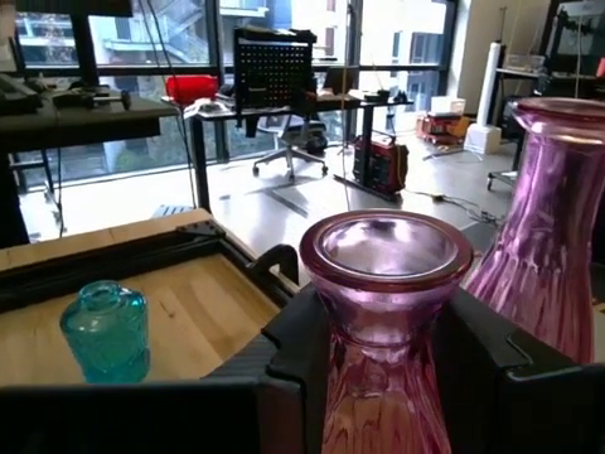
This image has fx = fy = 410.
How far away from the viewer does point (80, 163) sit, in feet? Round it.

11 feet.

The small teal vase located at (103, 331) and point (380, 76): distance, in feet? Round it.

15 feet.

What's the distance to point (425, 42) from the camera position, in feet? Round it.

16 feet.

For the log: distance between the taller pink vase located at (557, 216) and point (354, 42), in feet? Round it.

15 feet.

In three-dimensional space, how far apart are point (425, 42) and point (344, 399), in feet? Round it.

18 feet.

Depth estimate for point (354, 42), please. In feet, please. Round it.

14 feet.

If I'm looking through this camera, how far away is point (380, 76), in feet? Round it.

15 feet.

